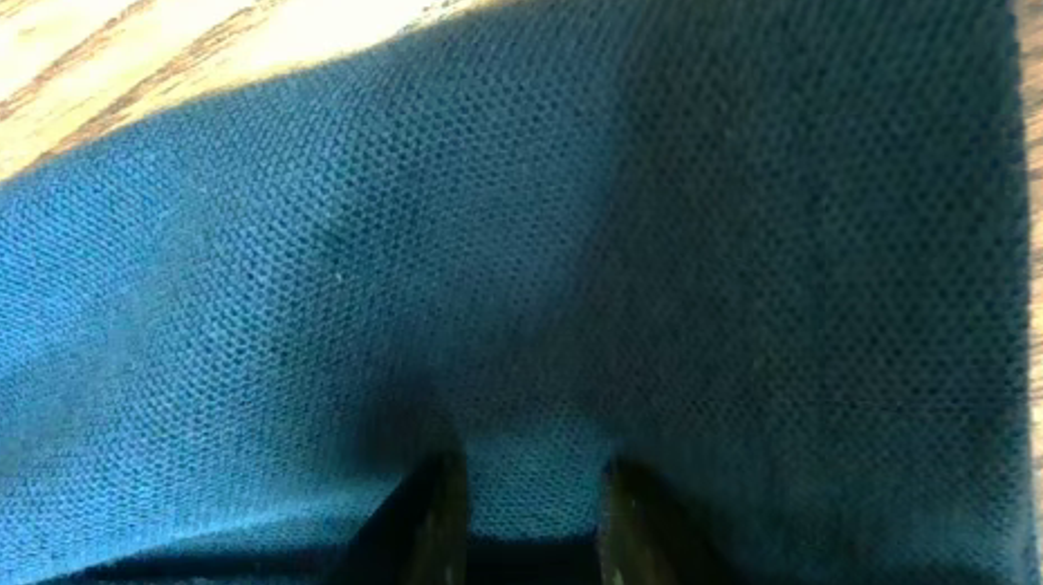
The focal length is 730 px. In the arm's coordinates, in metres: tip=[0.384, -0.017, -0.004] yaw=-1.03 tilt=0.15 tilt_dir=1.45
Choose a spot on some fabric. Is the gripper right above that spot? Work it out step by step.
Fabric: pixel (620, 223)
Going straight down, the gripper lands at: (530, 494)
Error right in the image ≈ 0.011 m
Error up in the image ≈ 0.039 m
Image right, in the arm's axes = (cos(yaw), sin(yaw)) = (cos(-1.03), sin(-1.03)) = (0.515, -0.857)
Image up, in the arm's axes = (-sin(yaw), cos(yaw)) = (0.857, 0.515)
Move = error right * image right + error up * image up = 0.011 * (0.515, -0.857) + 0.039 * (0.857, 0.515) = (0.039, 0.011) m
New position = tip + move = (0.384, -0.017) + (0.039, 0.011) = (0.423, -0.006) m
Distance to move = sqrt(0.039^2 + 0.011^2) = 0.041 m
Lined up (within 0.02 m)? 0.041 >= 0.02, so no
